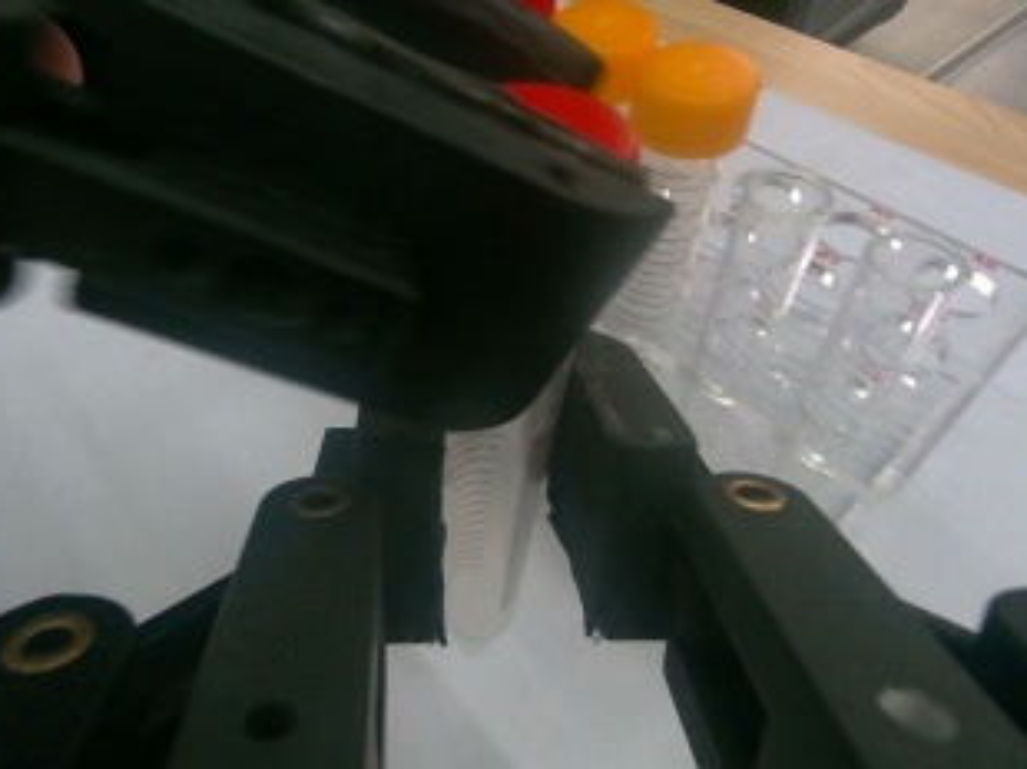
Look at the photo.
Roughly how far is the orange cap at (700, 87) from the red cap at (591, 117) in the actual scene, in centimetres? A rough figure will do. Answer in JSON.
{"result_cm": 5}

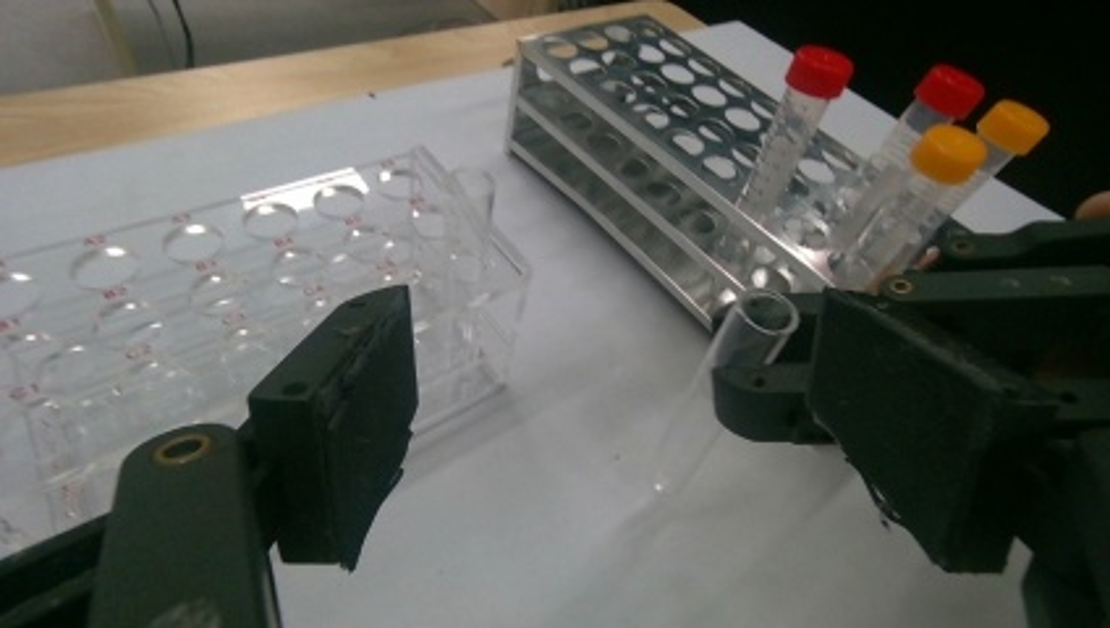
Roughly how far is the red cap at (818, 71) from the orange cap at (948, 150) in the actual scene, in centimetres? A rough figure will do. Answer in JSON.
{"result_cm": 5}

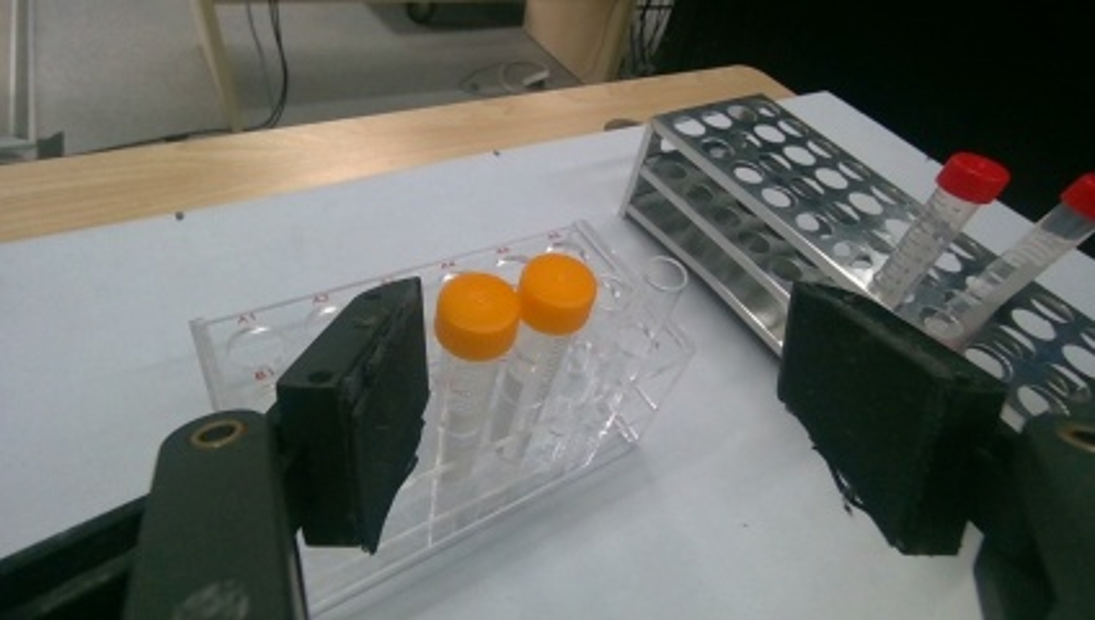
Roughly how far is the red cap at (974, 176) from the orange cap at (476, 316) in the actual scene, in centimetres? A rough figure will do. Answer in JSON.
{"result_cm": 20}

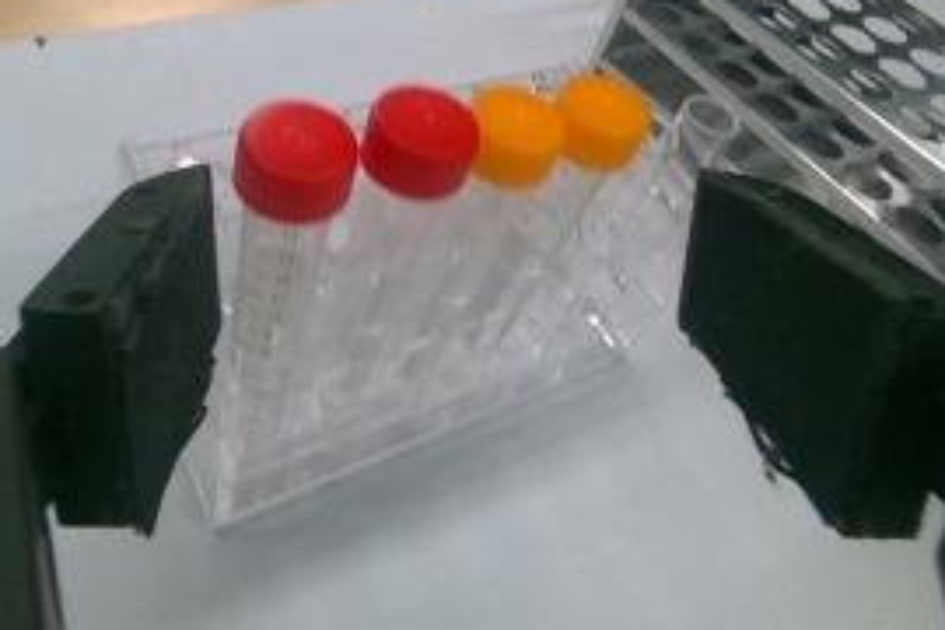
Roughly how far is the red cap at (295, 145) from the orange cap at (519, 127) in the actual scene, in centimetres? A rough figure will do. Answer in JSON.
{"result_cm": 5}

